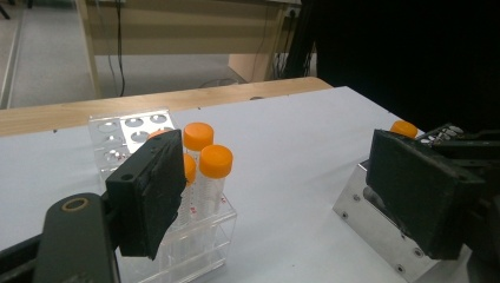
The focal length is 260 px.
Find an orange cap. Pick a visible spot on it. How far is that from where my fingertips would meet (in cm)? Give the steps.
Where the fingertips would meet: at (272, 146), depth: about 11.2 cm
Orange cap: at (216, 156), depth: about 15.9 cm
Ahead = object depth - fingertip depth = 15.9 - 11.2 = 4.7 cm
Right of the fingertips: about -3.0 cm
Down from the fingertips: about 0.7 cm
Total distance = sqrt(ahead^2 + right^2 + down^2) = sqrt(4.7^2 + (-3.0)^2 + 0.7^2) = 5.6 cm
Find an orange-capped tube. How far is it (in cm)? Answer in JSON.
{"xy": [403, 127], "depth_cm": 22.6}
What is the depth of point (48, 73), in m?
1.75
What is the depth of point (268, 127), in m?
0.42
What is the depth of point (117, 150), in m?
0.22
